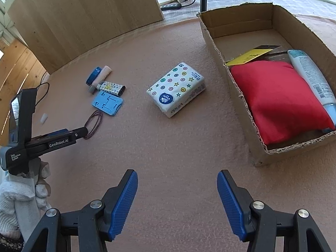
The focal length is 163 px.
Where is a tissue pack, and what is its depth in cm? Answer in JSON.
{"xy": [177, 88], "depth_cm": 22.1}
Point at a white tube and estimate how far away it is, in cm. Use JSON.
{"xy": [312, 82], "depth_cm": 15.5}
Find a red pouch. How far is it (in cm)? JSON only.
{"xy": [278, 98], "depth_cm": 13.5}
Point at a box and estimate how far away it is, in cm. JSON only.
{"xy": [228, 74], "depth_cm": 16.5}
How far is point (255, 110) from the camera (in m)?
0.140
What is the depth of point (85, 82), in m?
0.370
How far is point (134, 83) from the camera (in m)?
0.298
